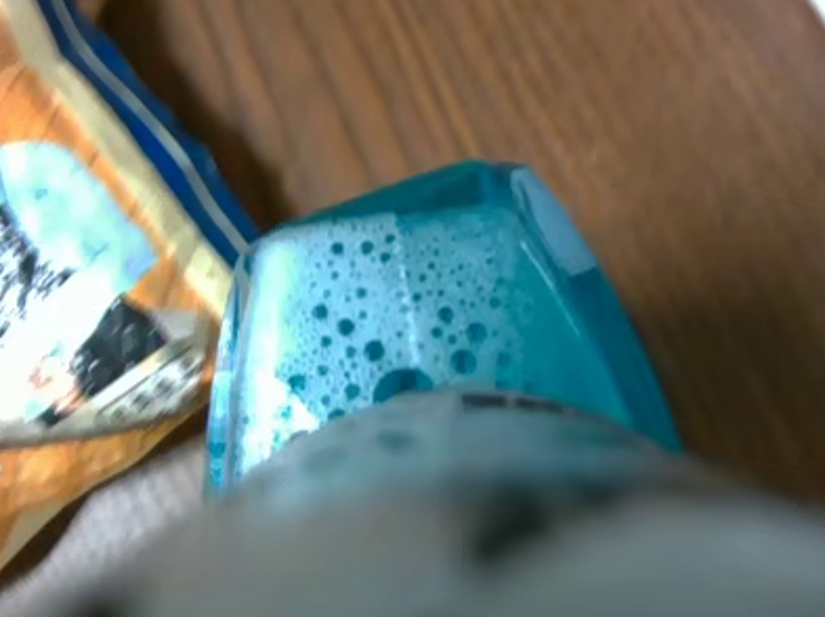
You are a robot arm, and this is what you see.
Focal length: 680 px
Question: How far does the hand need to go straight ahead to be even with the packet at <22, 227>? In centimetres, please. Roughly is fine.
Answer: Around 6 centimetres forward.

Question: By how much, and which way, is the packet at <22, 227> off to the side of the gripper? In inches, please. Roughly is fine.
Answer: Looks like 4 inches left.

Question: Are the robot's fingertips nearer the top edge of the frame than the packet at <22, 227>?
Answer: No.

